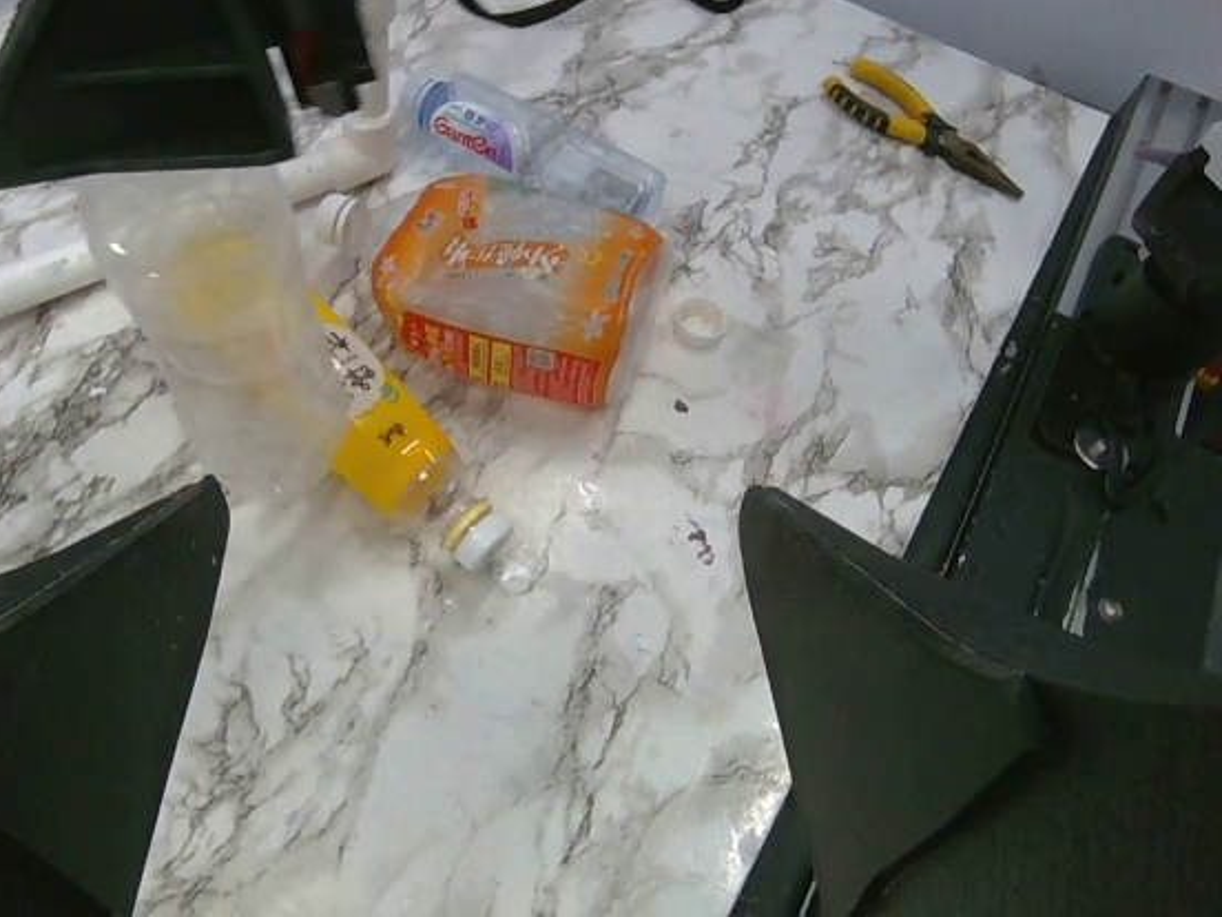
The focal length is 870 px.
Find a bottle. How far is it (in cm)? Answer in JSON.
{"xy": [492, 131], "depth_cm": 53.4}
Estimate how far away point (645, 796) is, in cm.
37.8
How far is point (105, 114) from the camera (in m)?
0.202
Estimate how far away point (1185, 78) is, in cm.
68.0
